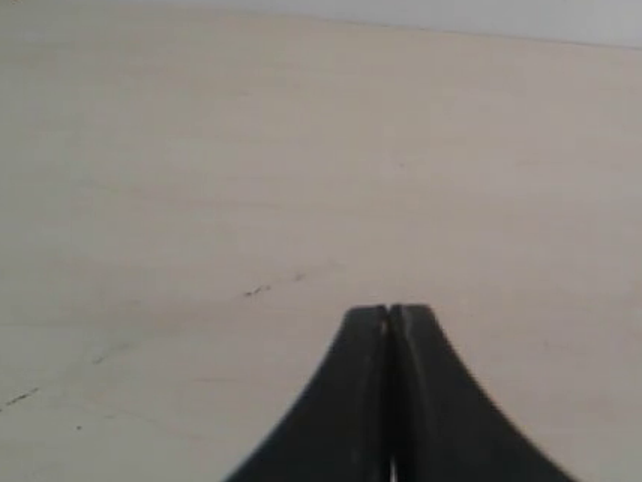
### In this image, which is closer: pixel (468, 158) or pixel (242, 242)?
Pixel (242, 242) is closest.

### ok so pixel (473, 18) and pixel (527, 337), which one is further away from the camera in this shot
Pixel (473, 18), it's more distant.

### If I'm looking through this camera, how far away is pixel (359, 461)?
Its depth is about 7.6 cm.

### Report the point-to-point distance between pixel (473, 18) and pixel (468, 158).
I get 21.5 cm.

### Depth-wise, pixel (93, 410) or pixel (221, 132): which comes first?
Pixel (93, 410), I think.

### How far is pixel (359, 461) away from pixel (527, 337)?
About 31.3 cm, straight-line.

